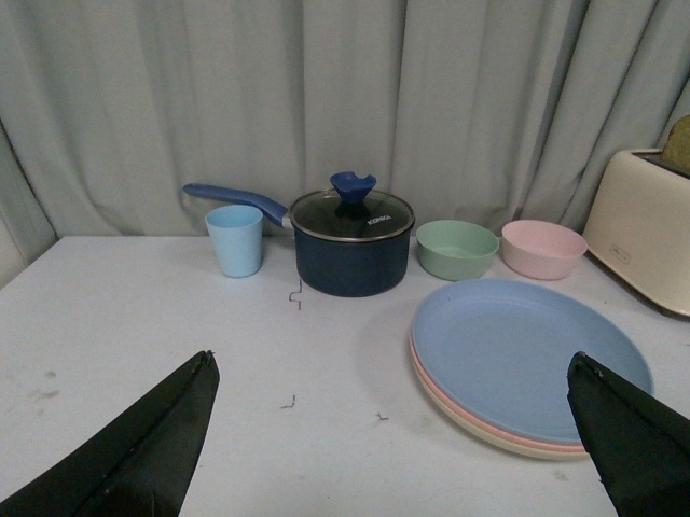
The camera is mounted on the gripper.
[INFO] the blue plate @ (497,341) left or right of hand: right
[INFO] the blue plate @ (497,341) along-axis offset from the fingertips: 0.297 meters
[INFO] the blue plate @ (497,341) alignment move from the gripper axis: right 0.163 meters, then down 0.247 meters
